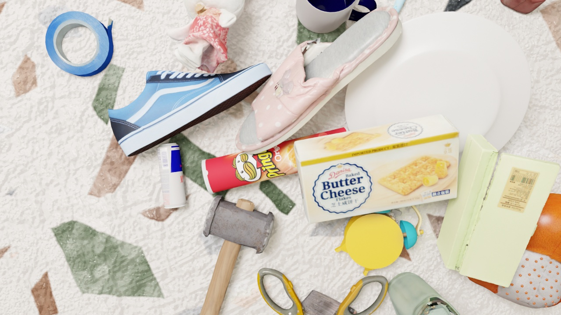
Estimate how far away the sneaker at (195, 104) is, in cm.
56.7
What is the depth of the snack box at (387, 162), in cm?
54.4
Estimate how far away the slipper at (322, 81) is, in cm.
53.5
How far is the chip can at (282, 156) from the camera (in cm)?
58.7
